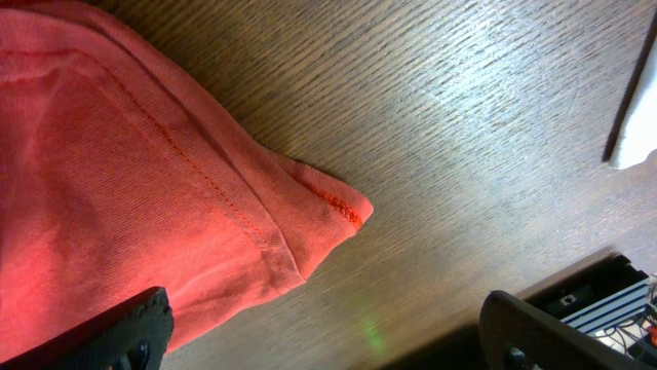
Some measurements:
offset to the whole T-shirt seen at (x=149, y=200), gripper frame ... Left: 0.066 m / up: 0.014 m / forward: 0.038 m
